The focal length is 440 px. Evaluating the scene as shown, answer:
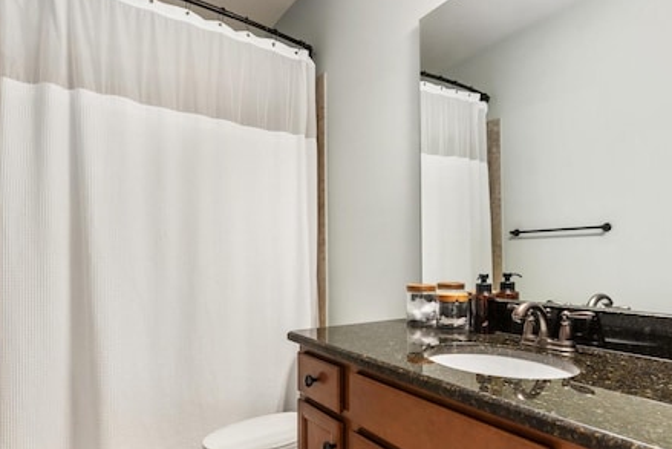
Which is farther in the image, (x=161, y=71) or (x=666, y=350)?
(x=161, y=71)

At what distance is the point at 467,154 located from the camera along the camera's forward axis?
164 centimetres

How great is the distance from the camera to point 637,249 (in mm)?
1099

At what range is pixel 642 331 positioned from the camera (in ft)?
3.45

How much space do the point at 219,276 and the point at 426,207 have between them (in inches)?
39.9

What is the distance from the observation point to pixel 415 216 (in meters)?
1.83

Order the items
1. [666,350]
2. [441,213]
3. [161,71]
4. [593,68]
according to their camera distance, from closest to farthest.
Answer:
[666,350]
[593,68]
[441,213]
[161,71]

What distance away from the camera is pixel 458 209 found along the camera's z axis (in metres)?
1.66

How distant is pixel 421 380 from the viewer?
87 centimetres

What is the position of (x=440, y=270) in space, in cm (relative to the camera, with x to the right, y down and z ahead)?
(41, 18, 168)

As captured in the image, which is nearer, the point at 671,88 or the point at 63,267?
the point at 671,88

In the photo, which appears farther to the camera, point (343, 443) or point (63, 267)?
point (63, 267)

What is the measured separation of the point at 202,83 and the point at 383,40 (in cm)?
85

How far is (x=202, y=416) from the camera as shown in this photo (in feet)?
6.47

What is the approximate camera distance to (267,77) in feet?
7.56

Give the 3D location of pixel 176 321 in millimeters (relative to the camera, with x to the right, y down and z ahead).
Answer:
(-710, 437, 1958)

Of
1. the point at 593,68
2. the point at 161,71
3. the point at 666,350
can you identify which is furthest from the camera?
the point at 161,71

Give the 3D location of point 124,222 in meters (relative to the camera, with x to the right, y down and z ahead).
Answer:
(-0.88, 0.00, 1.88)

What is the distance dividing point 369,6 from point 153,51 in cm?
99

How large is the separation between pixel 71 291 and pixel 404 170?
1444 mm

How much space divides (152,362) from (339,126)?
56.5 inches

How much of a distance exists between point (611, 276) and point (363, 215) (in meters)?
1.15

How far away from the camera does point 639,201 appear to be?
1.10 m
